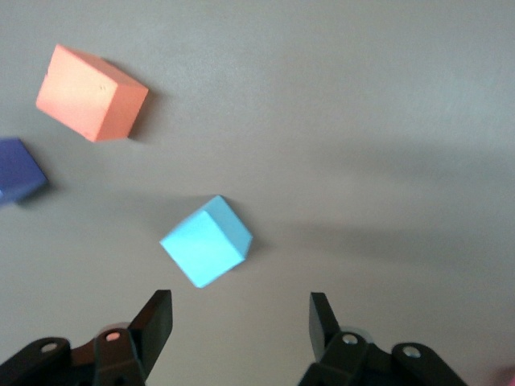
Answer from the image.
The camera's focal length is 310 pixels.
The end effector points straight at the red block at x=86, y=94 after shifting 0.144 m to the left and 0.143 m up.
The lateral and vertical move bringing the gripper in line with the sky-blue block at x=210, y=243 is 0.037 m to the left and 0.006 m up.
From where the picture was taken, the red block at x=86, y=94 is about 0.274 m away.
